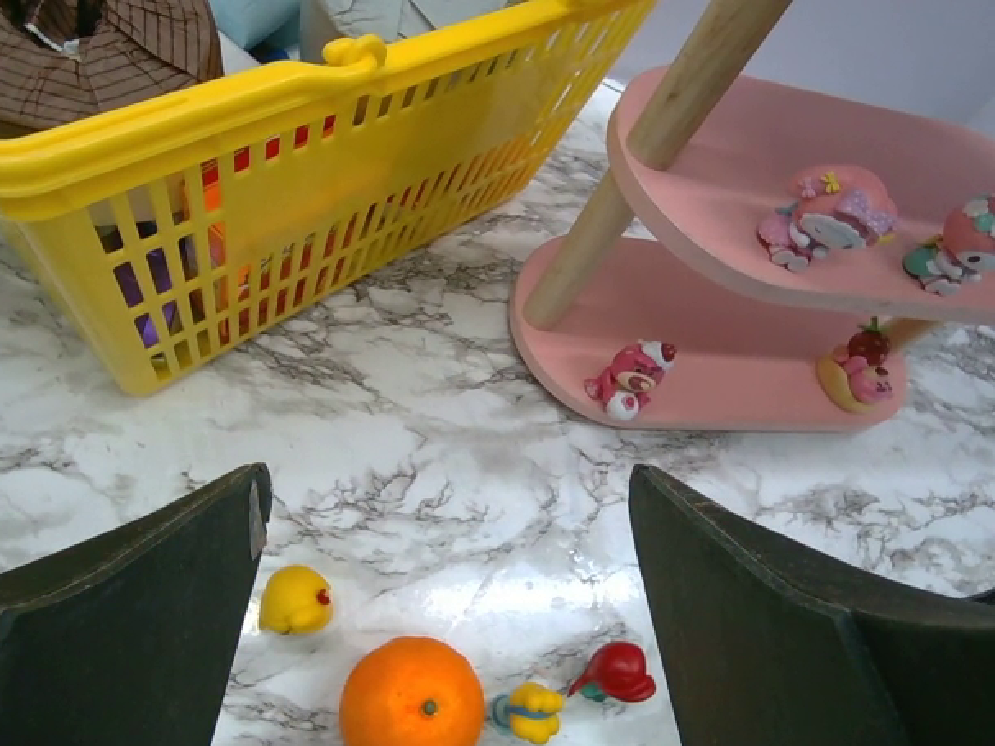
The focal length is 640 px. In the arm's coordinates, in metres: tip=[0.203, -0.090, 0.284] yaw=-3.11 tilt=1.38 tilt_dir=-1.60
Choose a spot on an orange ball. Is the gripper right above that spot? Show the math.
Orange ball: pixel (413, 697)
Going straight down, the gripper lands at: (328, 644)
Error right in the image ≈ 0.038 m
Error up in the image ≈ -0.032 m
Image right, in the arm's axes = (cos(yaw), sin(yaw)) = (cos(-3.11), sin(-3.11)) = (-1.000, -0.032)
Image up, in the arm's axes = (-sin(yaw), cos(yaw)) = (0.032, -1.000)
Move = error right × image right + error up × image up = 0.038 × (-1.000, -0.032) + (-0.032) × (0.032, -1.000) = (-0.039, 0.031) m
Target = tip + move = (0.203, -0.090) + (-0.039, 0.031) = (0.164, -0.059) m
Distance to move = √((-0.039)² + 0.031²) = 0.050 m
Lined up (within 0.02 m)? 0.050 ≥ 0.02, so no
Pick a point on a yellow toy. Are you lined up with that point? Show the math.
Yellow toy: pixel (297, 602)
Going straight down, the gripper lands at: (328, 644)
Error right in the image ≈ -0.023 m
Error up in the image ≈ 0.013 m
Image right, in the arm's axes = (cos(yaw), sin(yaw)) = (cos(-3.11), sin(-3.11)) = (-1.000, -0.032)
Image up, in the arm's axes = (-sin(yaw), cos(yaw)) = (0.032, -1.000)
Move = error right × image right + error up × image up = -0.023 × (-1.000, -0.032) + 0.013 × (0.032, -1.000) = (0.023, -0.012) m
Target = tip + move = (0.203, -0.090) + (0.023, -0.012) = (0.226, -0.102) m
Distance to move = √(0.023² + (-0.012)²) = 0.026 m
Lined up (within 0.02 m)? 0.026 ≥ 0.02, so no
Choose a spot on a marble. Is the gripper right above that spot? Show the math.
Marble: pixel (458, 504)
Going straight down, the gripper lands at: (328, 644)
Error right in the image ≈ 0.078 m
Error up in the image ≈ 0.095 m
Image right, in the arm's axes = (cos(yaw), sin(yaw)) = (cos(-3.11), sin(-3.11)) = (-1.000, -0.032)
Image up, in the arm's axes = (-sin(yaw), cos(yaw)) = (0.032, -1.000)
Move = error right × image right + error up × image up = 0.078 × (-1.000, -0.032) + 0.095 × (0.032, -1.000) = (-0.075, -0.097) m
Target = tip + move = (0.203, -0.090) + (-0.075, -0.097) = (0.128, -0.187) m
Distance to move = √((-0.075)² + (-0.097)²) = 0.123 m
Lined up (within 0.02 m)? 0.123 ≥ 0.02, so no
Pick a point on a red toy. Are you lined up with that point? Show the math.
Red toy: pixel (613, 673)
Going straight down, the gripper lands at: (328, 644)
Error right in the image ≈ 0.163 m
Error up in the image ≈ -0.016 m
Image right, in the arm's axes = (cos(yaw), sin(yaw)) = (cos(-3.11), sin(-3.11)) = (-1.000, -0.032)
Image up, in the arm's axes = (-sin(yaw), cos(yaw)) = (0.032, -1.000)
Move = error right × image right + error up × image up = 0.163 × (-1.000, -0.032) + (-0.016) × (0.032, -1.000) = (-0.164, 0.011) m
Target = tip + move = (0.203, -0.090) + (-0.164, 0.011) = (0.039, -0.079) m
Distance to move = √((-0.164)² + 0.011²) = 0.164 m
Lined up (within 0.02 m)? 0.164 ≥ 0.02, so no
